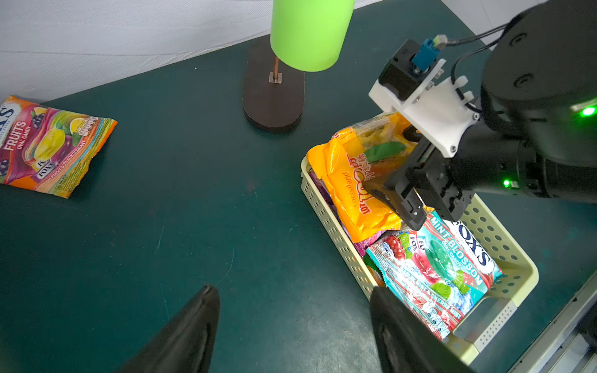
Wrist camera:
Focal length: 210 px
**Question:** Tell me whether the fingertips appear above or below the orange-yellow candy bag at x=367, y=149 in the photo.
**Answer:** The fingertips appear below the orange-yellow candy bag at x=367, y=149 in the photo.

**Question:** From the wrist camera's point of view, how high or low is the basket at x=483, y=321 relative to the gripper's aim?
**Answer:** 17.4cm down relative to the gripper axis.

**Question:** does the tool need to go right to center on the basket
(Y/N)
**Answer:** Y.

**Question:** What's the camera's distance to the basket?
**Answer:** About 25.8cm.

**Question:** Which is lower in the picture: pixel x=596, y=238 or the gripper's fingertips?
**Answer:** The gripper's fingertips are lower in the picture.

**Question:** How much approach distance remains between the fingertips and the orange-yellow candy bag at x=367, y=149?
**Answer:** Looks like 19.5cm.

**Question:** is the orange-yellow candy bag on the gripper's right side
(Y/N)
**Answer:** Y.

